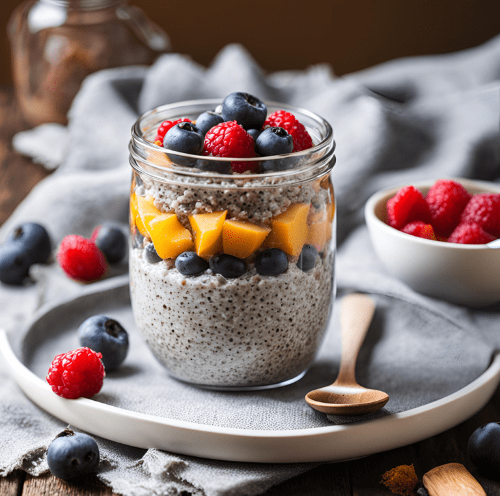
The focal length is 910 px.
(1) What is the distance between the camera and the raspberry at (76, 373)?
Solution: 0.330 m
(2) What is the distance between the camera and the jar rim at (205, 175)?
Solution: 0.316 m
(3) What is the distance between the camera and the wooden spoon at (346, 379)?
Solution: 0.343 m
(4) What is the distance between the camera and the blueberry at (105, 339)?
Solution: 0.359 m
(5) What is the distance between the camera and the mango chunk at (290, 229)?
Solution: 0.317 m
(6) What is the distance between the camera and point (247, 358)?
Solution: 0.340 m
